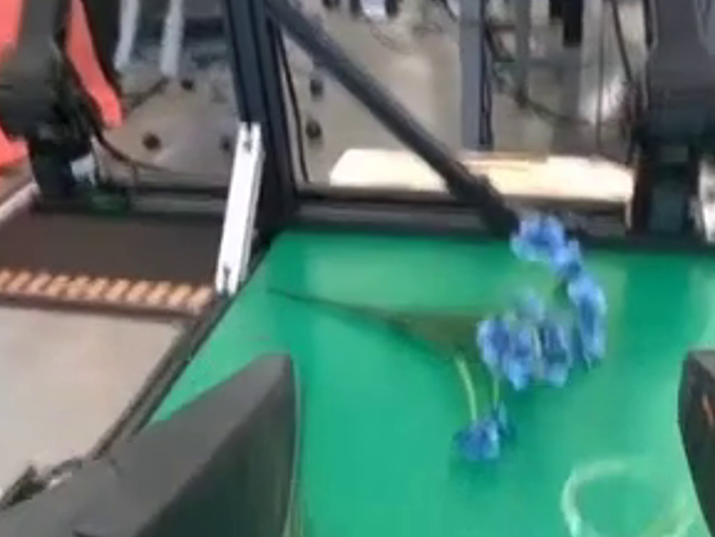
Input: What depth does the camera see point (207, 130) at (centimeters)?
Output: 321.9
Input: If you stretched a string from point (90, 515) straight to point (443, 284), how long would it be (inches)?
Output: 24.6
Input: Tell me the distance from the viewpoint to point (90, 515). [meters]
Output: 0.065
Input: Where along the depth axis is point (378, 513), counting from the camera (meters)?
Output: 0.479
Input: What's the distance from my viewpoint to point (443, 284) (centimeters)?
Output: 68.2
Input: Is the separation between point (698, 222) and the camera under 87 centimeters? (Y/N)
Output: Y
